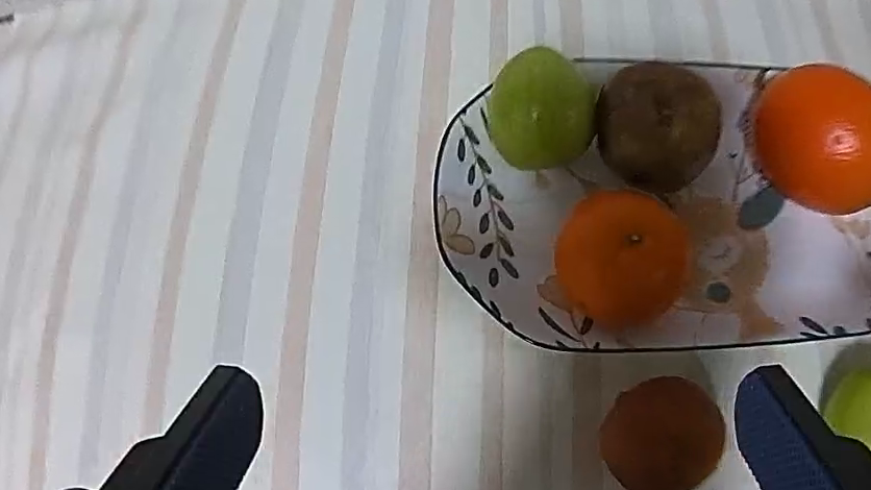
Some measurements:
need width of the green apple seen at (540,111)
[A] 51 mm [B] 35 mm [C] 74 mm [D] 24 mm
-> [A] 51 mm
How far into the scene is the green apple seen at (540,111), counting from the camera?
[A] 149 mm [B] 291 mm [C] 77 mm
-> [B] 291 mm
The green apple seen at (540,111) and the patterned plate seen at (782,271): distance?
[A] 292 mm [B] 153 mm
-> [B] 153 mm
